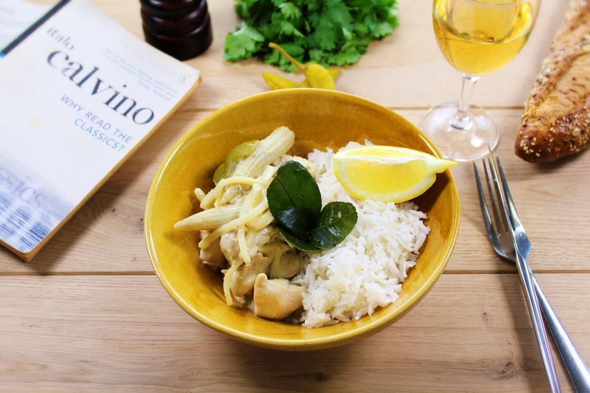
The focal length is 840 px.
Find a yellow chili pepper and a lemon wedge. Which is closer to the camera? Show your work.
Yellow chili pepper: at (310, 71), depth ≈ 66.4 cm
Lemon wedge: at (387, 172), depth ≈ 53.1 cm
Depths: 53.1 < 66.4
Closer: lemon wedge
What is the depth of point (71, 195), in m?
0.598
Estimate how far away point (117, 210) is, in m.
0.612
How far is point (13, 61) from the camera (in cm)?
66.3
